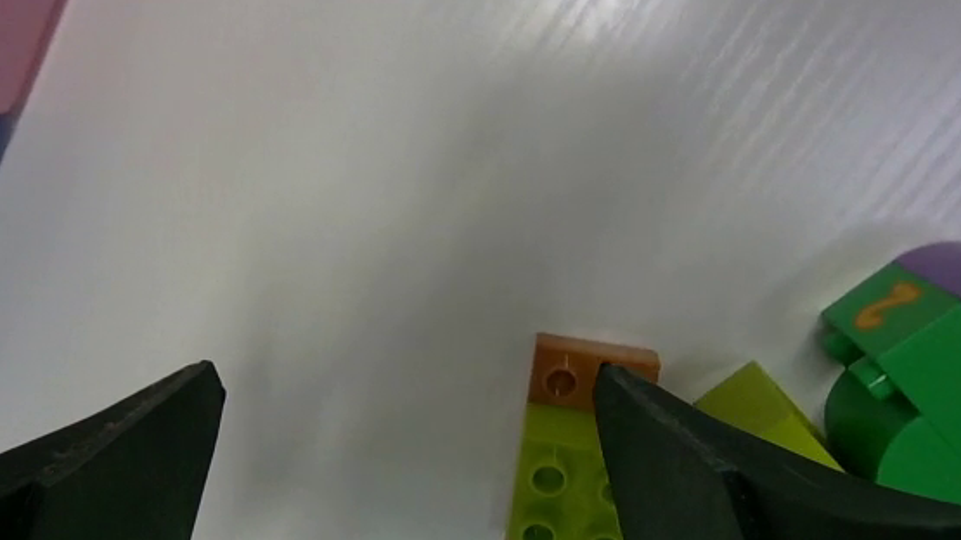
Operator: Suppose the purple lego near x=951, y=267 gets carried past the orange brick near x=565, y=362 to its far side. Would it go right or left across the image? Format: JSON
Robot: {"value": "left"}
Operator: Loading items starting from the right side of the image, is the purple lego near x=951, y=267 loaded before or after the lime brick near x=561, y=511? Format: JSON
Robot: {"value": "before"}
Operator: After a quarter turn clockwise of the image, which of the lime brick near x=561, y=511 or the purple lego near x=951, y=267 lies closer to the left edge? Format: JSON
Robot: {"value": "the lime brick"}
